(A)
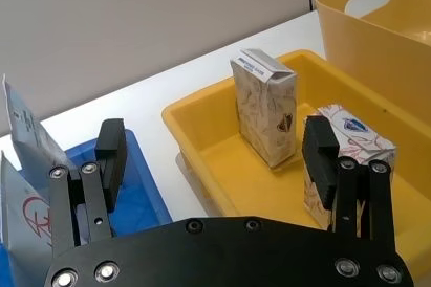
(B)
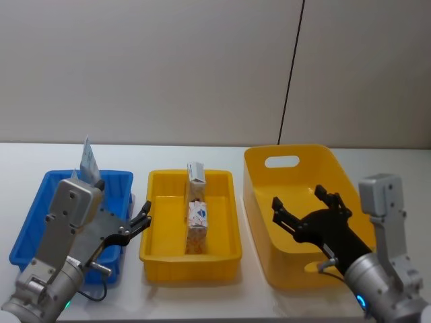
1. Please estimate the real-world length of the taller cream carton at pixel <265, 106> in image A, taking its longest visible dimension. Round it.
5 inches
